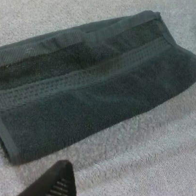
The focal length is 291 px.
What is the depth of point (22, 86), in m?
0.334
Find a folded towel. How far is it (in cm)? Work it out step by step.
Position in the image: (87, 76)
Edge pixels: (70, 28), (111, 126)
Span in pixels = sqrt((111 - 70)^2 + (126 - 28)^2) = 106 px
Physical span: about 14.4 cm
Distance = focal length * physical span / span in pixels = 291 * 14.4 / 106 = 39.5 cm
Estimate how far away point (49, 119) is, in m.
0.331
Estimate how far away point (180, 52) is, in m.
0.435
